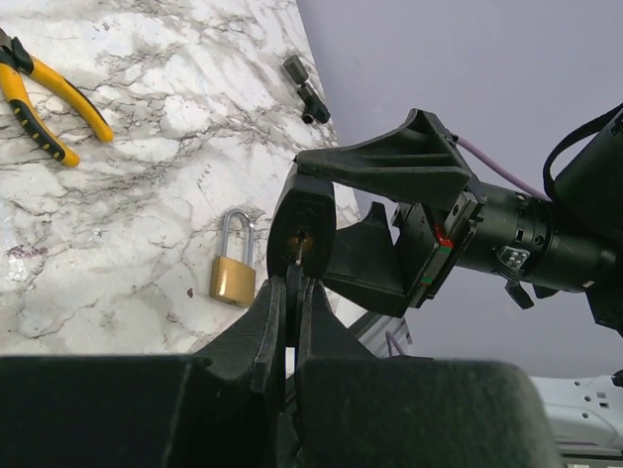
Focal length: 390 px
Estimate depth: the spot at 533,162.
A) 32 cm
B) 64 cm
B) 64 cm
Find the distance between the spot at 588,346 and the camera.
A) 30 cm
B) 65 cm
B) 65 cm
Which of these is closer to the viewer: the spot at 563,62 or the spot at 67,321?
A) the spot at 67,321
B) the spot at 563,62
A) the spot at 67,321
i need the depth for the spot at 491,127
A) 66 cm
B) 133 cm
A) 66 cm
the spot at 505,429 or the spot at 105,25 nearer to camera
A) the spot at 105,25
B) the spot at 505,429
B) the spot at 505,429
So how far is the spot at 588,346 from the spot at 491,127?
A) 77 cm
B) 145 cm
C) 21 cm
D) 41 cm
D) 41 cm
